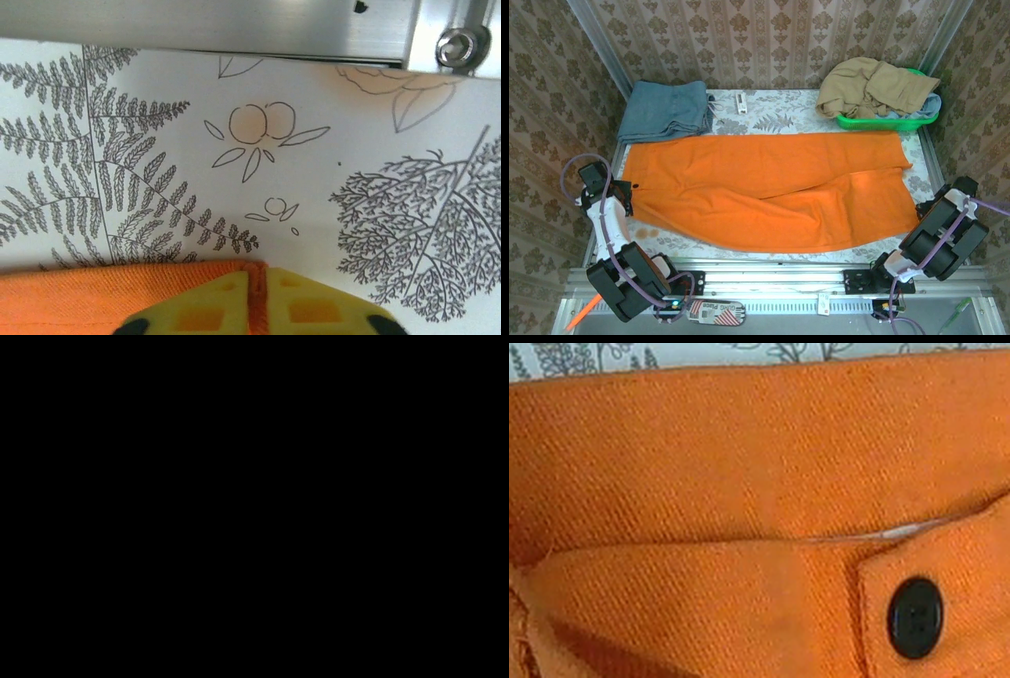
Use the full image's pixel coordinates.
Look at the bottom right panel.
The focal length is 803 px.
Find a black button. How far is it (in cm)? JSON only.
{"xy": [916, 617], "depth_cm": 19.4}
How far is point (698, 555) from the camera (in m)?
0.169
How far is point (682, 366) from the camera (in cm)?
17.7
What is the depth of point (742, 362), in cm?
18.3
